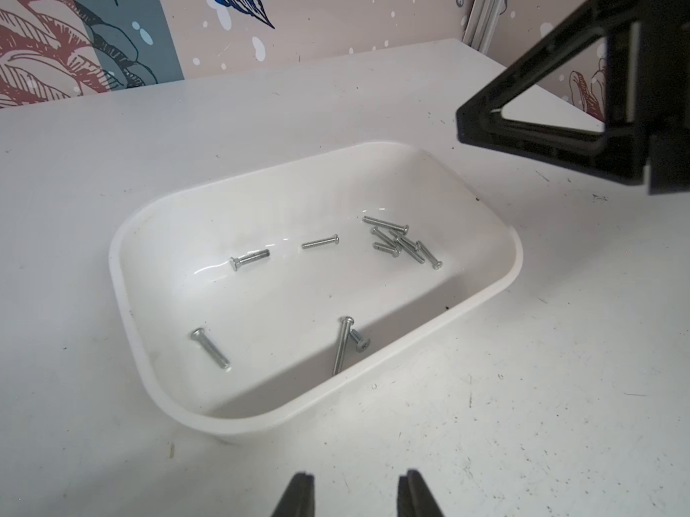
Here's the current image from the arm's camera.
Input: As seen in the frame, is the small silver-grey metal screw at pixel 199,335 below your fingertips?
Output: No.
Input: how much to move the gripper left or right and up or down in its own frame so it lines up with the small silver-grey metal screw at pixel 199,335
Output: The gripper should go 10.9 centimetres to the left and 4.0 centimetres down.
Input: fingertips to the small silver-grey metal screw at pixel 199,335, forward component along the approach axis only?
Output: Still 13.0 centimetres.
